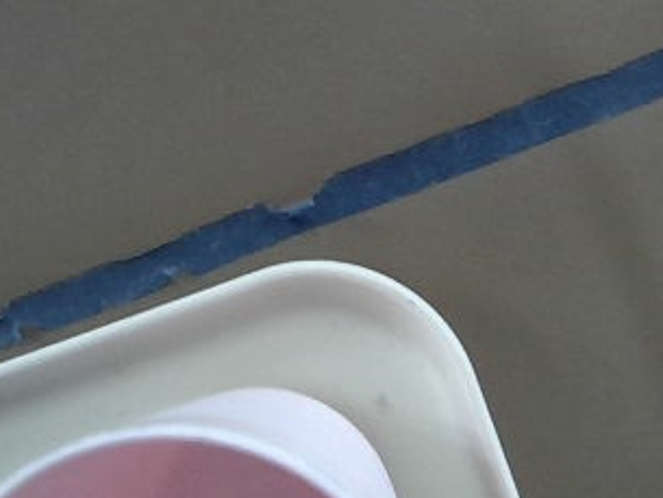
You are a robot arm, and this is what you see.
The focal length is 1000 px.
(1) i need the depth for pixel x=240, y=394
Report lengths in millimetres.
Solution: 224 mm
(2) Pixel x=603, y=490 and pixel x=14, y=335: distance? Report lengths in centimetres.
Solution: 13.5 cm
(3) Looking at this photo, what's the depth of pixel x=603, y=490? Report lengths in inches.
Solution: 8.7 in
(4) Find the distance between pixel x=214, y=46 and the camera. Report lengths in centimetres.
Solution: 22.4 cm
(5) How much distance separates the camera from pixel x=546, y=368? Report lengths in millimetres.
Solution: 221 mm
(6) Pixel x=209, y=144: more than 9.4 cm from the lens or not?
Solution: yes
